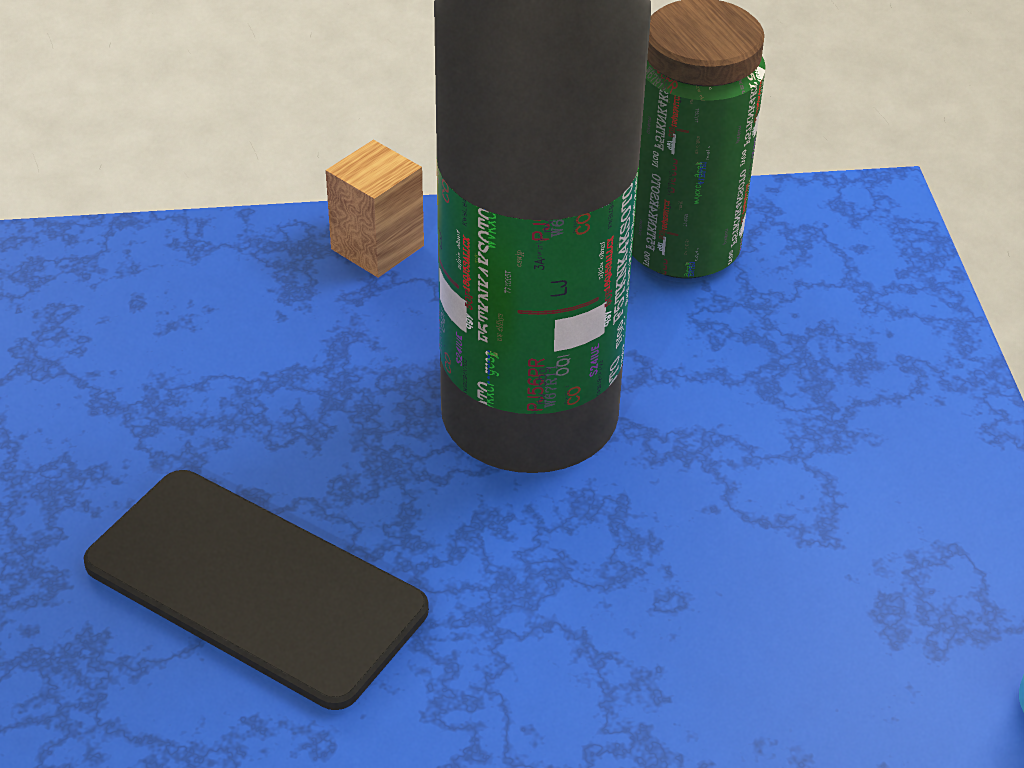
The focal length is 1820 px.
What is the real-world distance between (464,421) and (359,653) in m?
0.135

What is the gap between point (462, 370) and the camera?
840 millimetres

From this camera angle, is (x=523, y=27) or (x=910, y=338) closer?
(x=523, y=27)

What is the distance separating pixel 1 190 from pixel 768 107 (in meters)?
1.095

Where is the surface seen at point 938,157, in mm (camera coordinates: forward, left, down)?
(2577, -604, -321)

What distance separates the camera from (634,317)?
3.110 feet

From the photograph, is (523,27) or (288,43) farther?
(288,43)

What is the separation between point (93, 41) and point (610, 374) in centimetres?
208.5

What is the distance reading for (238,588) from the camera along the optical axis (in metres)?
0.804

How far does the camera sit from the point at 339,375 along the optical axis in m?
0.913

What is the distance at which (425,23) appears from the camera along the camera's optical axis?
9.188 feet

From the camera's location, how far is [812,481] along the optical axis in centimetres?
86.7

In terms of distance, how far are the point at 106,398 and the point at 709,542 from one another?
0.305 meters

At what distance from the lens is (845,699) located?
2.547ft

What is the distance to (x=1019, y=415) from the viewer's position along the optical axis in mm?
901

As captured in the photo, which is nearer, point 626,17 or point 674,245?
point 626,17

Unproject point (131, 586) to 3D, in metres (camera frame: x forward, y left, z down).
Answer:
(0.804, 0.168, 0.089)

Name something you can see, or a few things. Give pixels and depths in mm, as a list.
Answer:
- phone (258,588): 804 mm
